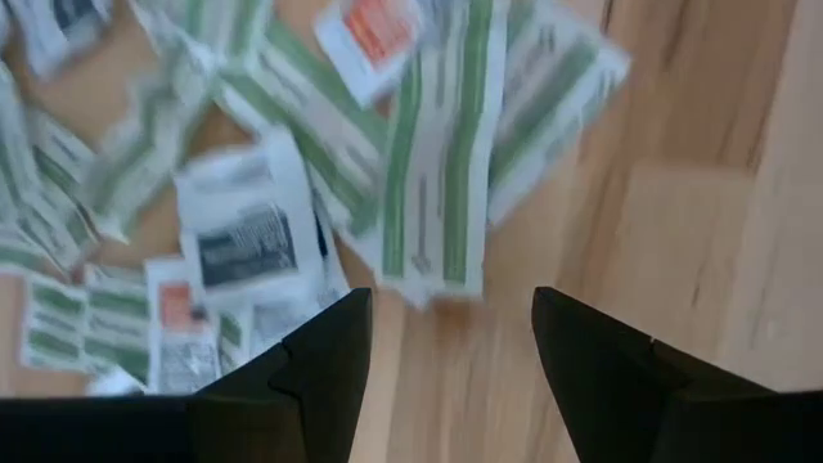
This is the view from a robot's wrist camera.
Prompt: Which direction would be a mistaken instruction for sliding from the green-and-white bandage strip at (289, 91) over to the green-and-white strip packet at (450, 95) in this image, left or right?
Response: left

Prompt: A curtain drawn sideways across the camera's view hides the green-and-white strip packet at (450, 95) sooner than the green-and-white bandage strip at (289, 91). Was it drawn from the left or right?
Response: right

